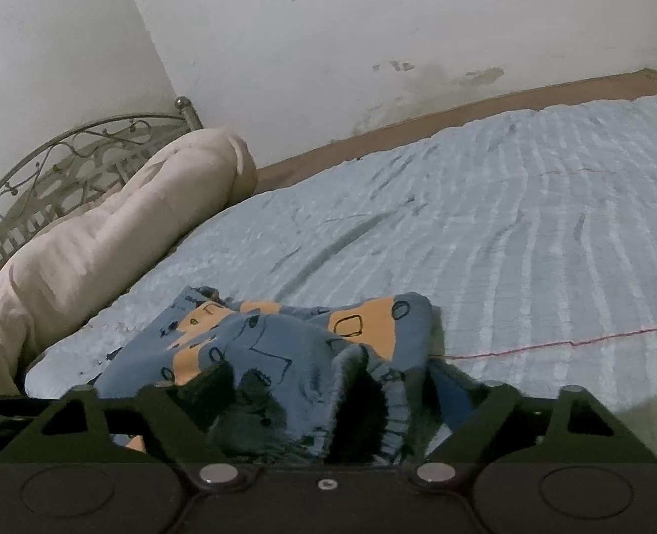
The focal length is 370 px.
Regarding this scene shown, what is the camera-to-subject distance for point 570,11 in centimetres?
82.2

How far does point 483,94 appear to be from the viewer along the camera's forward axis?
3.885 ft

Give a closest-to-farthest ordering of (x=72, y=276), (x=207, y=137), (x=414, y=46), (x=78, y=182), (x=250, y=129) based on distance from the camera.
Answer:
(x=72, y=276) → (x=207, y=137) → (x=414, y=46) → (x=78, y=182) → (x=250, y=129)

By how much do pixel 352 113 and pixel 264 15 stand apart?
63.1 centimetres

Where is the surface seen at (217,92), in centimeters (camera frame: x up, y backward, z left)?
(93.0, -176.0, 59.0)

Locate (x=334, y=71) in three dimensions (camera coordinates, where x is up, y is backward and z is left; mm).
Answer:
(826, -1417, -24)

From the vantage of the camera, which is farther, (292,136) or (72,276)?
(292,136)

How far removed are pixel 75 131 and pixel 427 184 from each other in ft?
5.69

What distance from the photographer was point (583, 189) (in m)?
0.23

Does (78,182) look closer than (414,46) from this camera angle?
No

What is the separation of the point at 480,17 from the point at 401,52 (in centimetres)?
34.9

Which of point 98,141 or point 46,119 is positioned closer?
point 46,119

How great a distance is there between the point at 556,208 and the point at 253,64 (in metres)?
1.71

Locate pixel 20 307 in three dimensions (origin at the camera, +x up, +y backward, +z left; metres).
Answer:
(-0.065, -0.472, 0.530)

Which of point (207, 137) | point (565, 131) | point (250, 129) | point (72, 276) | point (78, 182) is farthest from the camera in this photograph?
point (250, 129)

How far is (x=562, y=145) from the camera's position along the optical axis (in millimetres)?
317

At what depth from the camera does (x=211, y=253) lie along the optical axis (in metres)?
0.57

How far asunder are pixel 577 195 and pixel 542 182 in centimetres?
4.9

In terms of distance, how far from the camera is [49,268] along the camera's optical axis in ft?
1.81

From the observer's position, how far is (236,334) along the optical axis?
172 mm

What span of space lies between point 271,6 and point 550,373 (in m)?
1.75

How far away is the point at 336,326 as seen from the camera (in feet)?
0.62

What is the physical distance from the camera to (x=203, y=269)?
1.629 feet
